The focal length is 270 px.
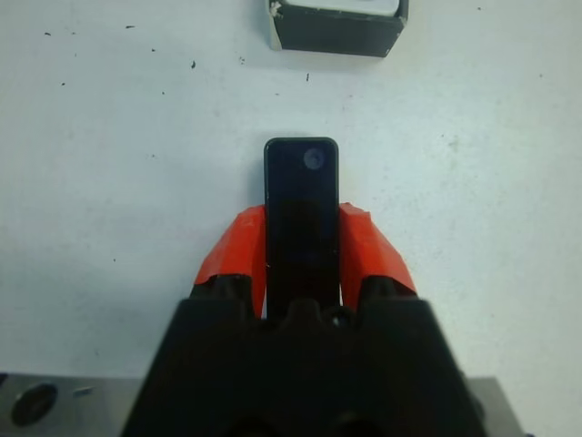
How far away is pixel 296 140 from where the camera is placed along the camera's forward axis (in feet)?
0.343

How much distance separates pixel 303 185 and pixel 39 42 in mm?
126

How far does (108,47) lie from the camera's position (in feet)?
0.360

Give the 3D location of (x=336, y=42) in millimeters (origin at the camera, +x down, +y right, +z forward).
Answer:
(-75, 14, 105)

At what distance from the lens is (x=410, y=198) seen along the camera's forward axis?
115 millimetres

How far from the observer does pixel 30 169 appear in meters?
0.110

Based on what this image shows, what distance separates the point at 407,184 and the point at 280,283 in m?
0.067

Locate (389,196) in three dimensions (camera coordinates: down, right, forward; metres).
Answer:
(-0.017, 0.038, 0.115)

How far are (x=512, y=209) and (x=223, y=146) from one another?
0.412 feet

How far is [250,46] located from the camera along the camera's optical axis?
112mm

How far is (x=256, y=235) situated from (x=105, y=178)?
0.236 ft

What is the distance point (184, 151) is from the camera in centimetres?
11.2

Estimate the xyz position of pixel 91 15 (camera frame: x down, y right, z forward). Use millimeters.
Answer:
(-92, -87, 109)

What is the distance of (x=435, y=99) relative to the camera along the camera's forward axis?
0.114 metres

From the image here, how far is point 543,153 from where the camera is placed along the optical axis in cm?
11.5

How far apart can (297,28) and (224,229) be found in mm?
81

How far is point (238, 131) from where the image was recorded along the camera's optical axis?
0.369ft

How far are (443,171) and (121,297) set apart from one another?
146mm
